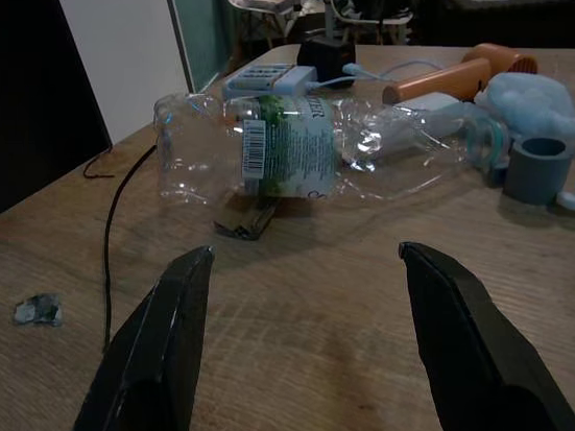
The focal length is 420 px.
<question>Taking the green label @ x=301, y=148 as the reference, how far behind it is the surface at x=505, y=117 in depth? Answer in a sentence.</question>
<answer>With the green label @ x=301, y=148 set to zero depth, the surface at x=505, y=117 sits at 0.069 meters.</answer>
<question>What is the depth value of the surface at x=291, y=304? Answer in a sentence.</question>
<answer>The camera's distance to the surface at x=291, y=304 comes out to 0.194 meters.</answer>
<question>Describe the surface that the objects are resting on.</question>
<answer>A brown wooden tabletop</answer>
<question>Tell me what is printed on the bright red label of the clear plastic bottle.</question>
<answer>The label on the clear bottle is green rather than red, and it has a barcode on it.</answer>
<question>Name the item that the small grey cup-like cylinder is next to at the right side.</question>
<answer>The neck of the clear bottle</answer>
